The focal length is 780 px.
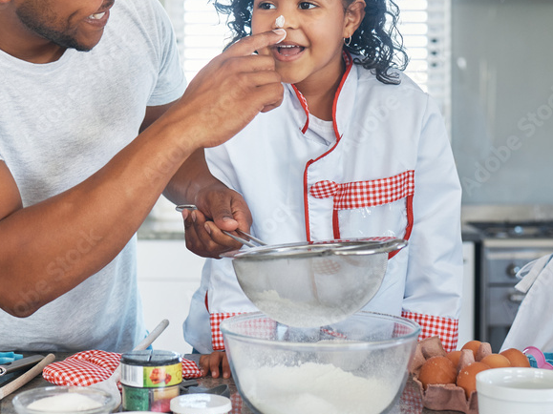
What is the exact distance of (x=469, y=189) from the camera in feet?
11.3

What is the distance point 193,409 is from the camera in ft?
3.04

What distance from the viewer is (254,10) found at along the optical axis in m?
1.51

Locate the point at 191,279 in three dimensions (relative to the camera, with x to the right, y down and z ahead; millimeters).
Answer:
(-311, 263, 2905)

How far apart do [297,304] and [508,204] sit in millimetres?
2624

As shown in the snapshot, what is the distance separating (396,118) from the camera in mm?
1510

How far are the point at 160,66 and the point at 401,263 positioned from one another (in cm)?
64

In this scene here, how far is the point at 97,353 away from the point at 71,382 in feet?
0.37

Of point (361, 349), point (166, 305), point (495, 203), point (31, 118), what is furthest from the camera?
point (495, 203)

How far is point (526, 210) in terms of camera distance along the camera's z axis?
11.2 ft

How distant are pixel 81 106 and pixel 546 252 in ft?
6.32

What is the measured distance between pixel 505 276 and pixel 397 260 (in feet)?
4.74

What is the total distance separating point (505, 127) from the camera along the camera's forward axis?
3.41 meters

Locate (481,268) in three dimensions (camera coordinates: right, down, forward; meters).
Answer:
(0.74, 0.22, 2.82)

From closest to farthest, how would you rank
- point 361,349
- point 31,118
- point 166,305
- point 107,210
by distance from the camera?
point 361,349
point 107,210
point 31,118
point 166,305

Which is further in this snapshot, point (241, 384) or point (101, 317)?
point (101, 317)

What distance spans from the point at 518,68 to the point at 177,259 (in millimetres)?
1704

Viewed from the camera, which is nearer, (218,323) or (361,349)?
(361,349)

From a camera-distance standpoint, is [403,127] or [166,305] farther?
[166,305]

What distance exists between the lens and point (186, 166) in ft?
5.10

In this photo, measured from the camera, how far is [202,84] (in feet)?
3.73

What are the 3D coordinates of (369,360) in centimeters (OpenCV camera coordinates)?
(11, 18, 91)

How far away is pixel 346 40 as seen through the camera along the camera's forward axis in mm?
1734
